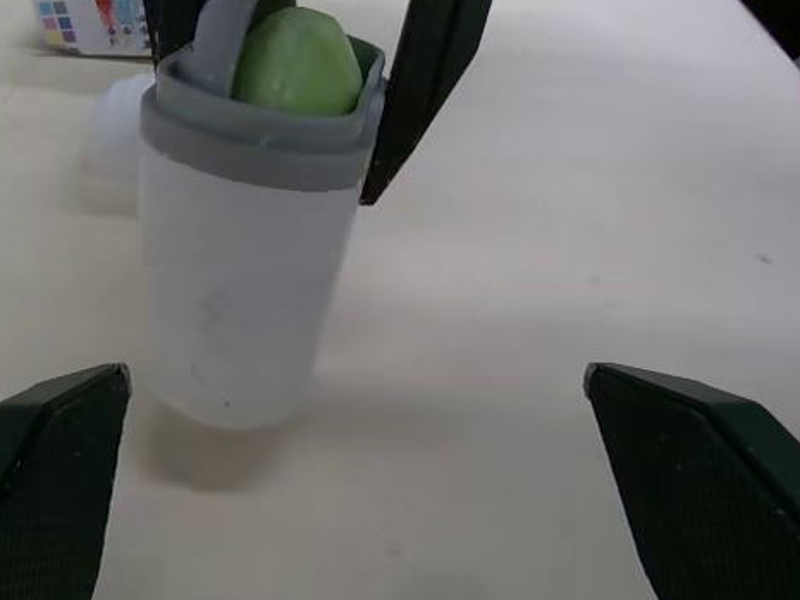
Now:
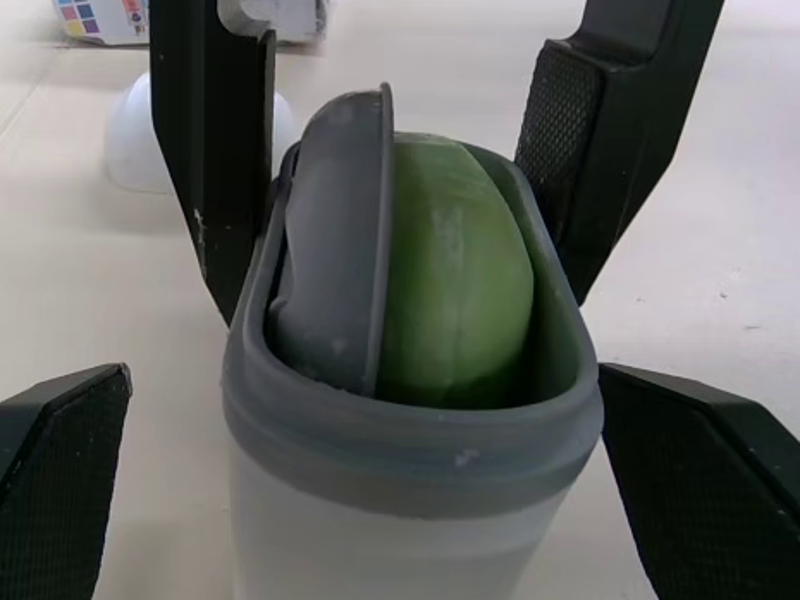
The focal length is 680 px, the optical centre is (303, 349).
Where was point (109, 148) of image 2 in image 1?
[89, 143]
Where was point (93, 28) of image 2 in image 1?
[71, 38]
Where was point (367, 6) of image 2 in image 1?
hidden
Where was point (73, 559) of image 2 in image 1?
on the gripper
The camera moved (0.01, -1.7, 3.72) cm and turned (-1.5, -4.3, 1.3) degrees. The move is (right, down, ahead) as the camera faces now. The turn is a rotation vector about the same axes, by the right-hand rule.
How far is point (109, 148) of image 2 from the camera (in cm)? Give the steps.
In image 1: (89, 143)
Lens distortion: small
With the camera's turn undone = (89, 143) rotated by (1.5, 4.3, -1.3) degrees = (138, 132)
Disparity in x = 138 - 109 = 29 px
Pixels from centre = 138 - 303 = -165 px
Depth = (focal length × move right - pixels from centre × move ahead) / disparity = (680 × 0.01 - (-165) × 3.72) / 29 = (6.8 - (-613.8)) / 29 = 620.6 / 29 = 21.4 cm
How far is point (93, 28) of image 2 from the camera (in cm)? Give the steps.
In image 1: (71, 38)
Lens distortion: small
With the camera's turn undone = (71, 38) rotated by (1.5, 4.3, -1.3) degrees = (117, 28)
Disparity in x = 117 - 93 = 24 px
Pixels from centre = 117 - 303 = -186 px
Depth = (focal length × move right - pixels from centre × move ahead) / disparity = (680 × 0.01 - (-186) × 3.72) / 24 = (6.8 - (-691.92)) / 24 = 698.72 / 24 = 29.1 cm
